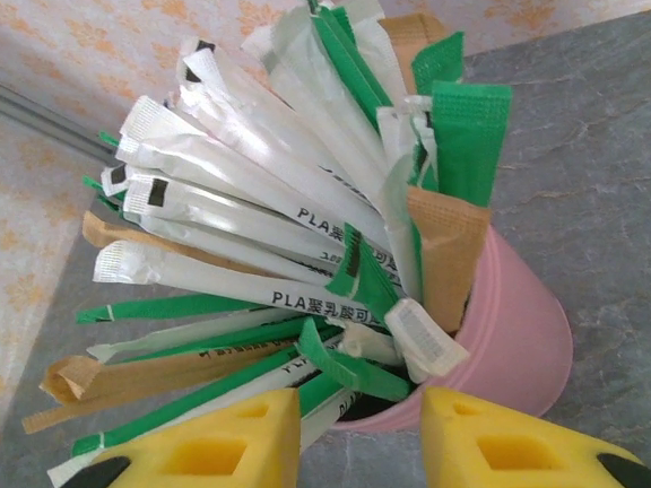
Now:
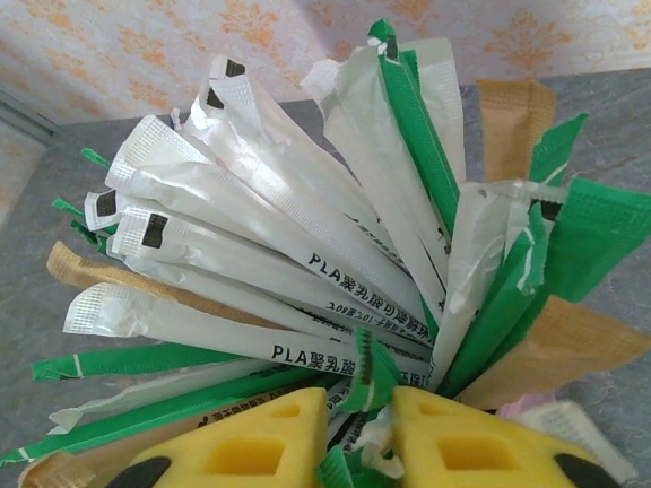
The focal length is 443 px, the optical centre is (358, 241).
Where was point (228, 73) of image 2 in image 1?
[196, 50]
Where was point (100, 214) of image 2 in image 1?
[113, 182]
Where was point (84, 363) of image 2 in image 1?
[115, 310]
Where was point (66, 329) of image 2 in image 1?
[95, 278]
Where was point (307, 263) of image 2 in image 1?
[297, 217]
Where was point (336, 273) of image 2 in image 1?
[324, 225]
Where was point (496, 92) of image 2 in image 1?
[398, 28]
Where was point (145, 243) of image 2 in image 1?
[150, 202]
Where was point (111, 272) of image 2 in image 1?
[131, 234]
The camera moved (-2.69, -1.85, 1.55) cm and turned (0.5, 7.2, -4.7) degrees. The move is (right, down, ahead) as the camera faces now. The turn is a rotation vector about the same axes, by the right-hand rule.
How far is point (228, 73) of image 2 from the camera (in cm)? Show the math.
Same point in image 1: (196, 50)
Lens distortion: small
Without the rotation = (196, 50) rotated by (-0.5, -7.2, 4.7) degrees = (148, 29)
Parallax in x = 148 - 228 = -80 px
Pixels from centre = 148 - 358 = -210 px
Depth = (focal length × move right - pixels from centre × move ahead) / parallax = (443 × (-2.69) - (-210) × 1.55) / (-80) = (-1191.67 - (-325.5)) / (-80) = -866.17 / (-80) = 10.8 cm
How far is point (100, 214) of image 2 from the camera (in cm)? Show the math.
Same point in image 1: (113, 182)
Lens distortion: small
Without the rotation = (113, 182) rotated by (-0.5, -7.2, 4.7) degrees = (41, 157)
Parallax in x = 41 - 100 = -59 px
Pixels from centre = 41 - 358 = -317 px
Depth = (focal length × move right - pixels from centre × move ahead) / parallax = (443 × (-2.69) - (-317) × 1.55) / (-59) = (-1191.67 - (-491.35)) / (-59) = -700.32 / (-59) = 11.9 cm
